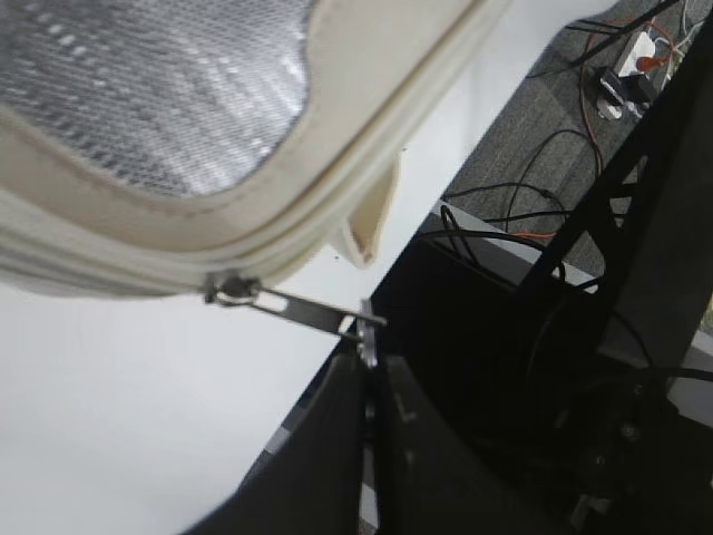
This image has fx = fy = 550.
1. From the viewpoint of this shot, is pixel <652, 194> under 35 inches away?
Yes.
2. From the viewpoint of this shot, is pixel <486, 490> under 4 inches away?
Yes.
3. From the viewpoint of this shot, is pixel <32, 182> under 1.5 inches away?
No.
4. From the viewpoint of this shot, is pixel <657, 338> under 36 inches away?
Yes.
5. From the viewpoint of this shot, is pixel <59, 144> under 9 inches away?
Yes.
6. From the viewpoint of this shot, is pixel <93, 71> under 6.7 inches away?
Yes.
